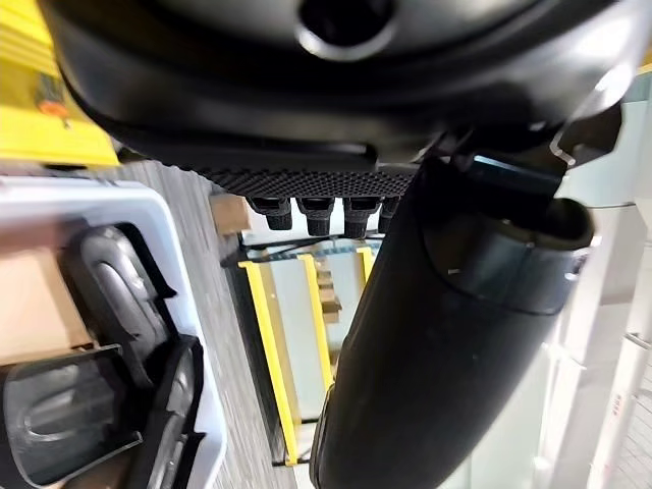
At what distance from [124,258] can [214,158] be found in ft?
1.502

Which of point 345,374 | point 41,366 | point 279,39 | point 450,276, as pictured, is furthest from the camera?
point 41,366

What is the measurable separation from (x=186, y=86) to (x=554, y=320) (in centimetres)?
8.5

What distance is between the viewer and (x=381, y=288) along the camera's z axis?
8.0cm

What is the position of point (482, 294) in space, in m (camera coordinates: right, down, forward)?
(0.030, 0.008, 0.065)

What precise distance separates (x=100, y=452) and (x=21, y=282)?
8.80 inches

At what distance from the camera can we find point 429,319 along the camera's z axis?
72 millimetres

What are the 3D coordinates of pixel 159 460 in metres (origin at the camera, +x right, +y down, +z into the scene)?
(-0.241, 0.271, 0.409)

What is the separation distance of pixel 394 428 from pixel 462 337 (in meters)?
0.032

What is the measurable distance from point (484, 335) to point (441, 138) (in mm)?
43

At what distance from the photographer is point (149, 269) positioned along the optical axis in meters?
0.475

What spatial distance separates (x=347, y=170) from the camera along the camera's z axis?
0.071 meters

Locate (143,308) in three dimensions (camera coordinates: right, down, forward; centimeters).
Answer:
(-29.1, 7.6, 45.6)

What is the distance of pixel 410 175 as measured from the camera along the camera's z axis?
0.292 feet

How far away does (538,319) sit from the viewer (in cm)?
6.3

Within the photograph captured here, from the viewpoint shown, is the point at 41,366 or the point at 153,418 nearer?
the point at 41,366

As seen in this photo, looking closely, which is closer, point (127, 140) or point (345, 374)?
point (127, 140)

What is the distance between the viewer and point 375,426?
0.085 meters

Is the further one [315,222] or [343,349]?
[315,222]

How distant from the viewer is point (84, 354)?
0.375 metres

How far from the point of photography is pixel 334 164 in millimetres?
67

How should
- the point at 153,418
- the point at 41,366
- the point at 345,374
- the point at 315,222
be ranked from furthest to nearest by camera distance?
the point at 153,418, the point at 41,366, the point at 315,222, the point at 345,374

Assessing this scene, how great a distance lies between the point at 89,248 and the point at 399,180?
0.446 m
